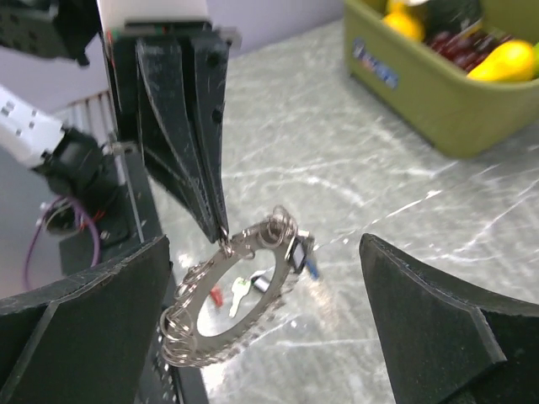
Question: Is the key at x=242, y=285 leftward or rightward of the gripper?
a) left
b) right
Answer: a

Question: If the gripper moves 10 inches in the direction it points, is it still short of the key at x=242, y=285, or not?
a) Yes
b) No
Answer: b

